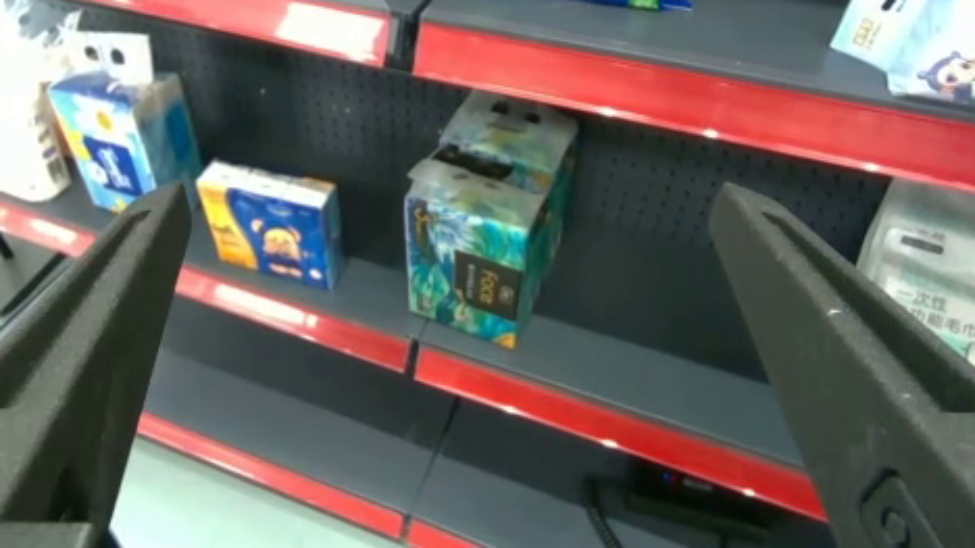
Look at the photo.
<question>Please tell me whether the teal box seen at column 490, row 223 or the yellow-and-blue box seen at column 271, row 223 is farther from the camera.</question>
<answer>the yellow-and-blue box</answer>
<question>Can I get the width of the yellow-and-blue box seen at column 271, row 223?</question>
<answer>15.9 cm</answer>
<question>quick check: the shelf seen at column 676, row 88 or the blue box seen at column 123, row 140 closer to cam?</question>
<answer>the shelf</answer>
